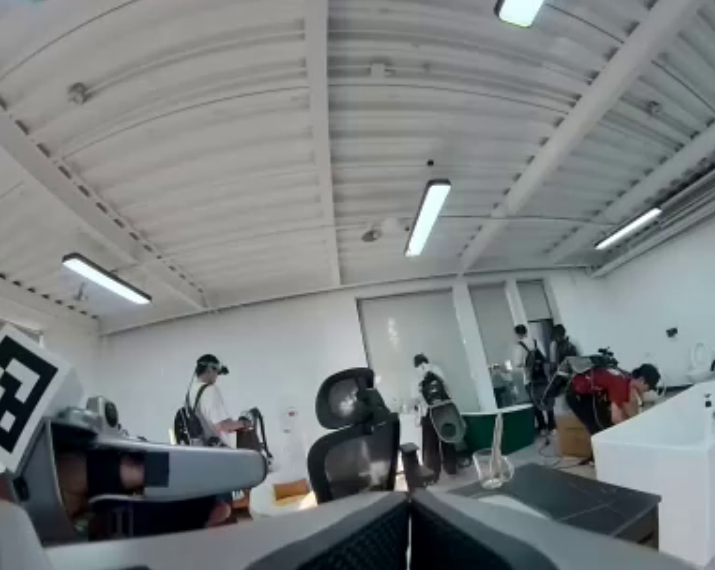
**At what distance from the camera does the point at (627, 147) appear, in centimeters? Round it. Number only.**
205

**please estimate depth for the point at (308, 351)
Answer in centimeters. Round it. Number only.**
385

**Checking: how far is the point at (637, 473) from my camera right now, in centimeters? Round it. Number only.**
75

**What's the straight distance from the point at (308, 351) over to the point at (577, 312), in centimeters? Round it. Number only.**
442

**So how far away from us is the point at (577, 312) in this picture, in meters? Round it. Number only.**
3.93

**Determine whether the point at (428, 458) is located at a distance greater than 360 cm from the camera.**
no

